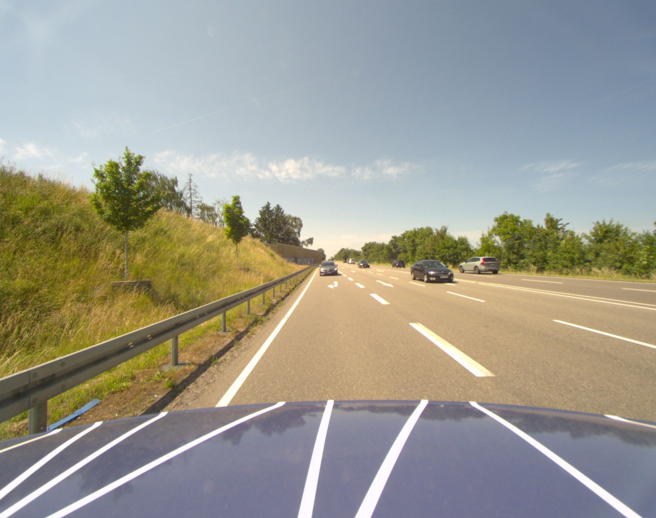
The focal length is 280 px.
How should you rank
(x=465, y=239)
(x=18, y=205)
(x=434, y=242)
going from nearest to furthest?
(x=18, y=205), (x=465, y=239), (x=434, y=242)

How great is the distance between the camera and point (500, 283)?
1646cm

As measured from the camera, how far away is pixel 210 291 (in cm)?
1341

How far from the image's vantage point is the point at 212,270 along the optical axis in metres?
15.6

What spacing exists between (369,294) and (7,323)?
11.6 m

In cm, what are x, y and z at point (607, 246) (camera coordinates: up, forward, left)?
(97, 2126, -2165)

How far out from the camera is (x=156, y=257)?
1335 cm

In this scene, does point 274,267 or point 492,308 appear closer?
point 492,308

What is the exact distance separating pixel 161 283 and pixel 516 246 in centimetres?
3314

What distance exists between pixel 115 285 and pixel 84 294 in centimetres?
109

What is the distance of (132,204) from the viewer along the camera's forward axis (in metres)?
10.7

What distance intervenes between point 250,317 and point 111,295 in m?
5.54

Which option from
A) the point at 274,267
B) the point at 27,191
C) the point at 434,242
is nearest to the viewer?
the point at 27,191

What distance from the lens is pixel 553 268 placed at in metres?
25.5

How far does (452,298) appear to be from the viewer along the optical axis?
36.0 ft

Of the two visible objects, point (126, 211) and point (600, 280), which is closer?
point (126, 211)

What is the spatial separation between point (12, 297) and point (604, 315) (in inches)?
618

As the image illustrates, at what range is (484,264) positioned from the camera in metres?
24.4

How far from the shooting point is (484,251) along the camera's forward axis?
117ft

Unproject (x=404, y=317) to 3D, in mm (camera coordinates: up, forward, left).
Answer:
(-1649, 7755, -2164)

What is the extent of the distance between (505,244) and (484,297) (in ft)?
83.8

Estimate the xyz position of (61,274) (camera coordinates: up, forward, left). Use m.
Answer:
(-0.50, 9.15, 8.67)
